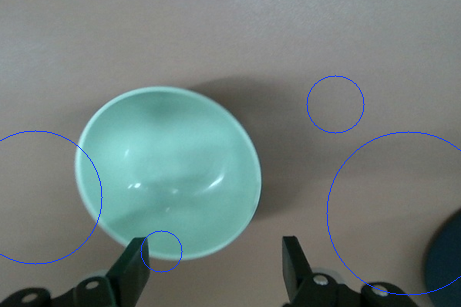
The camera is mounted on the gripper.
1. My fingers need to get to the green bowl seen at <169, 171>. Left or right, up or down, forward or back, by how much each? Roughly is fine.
5 cm left, 2 cm up and 10 cm forward in the gripper frame.
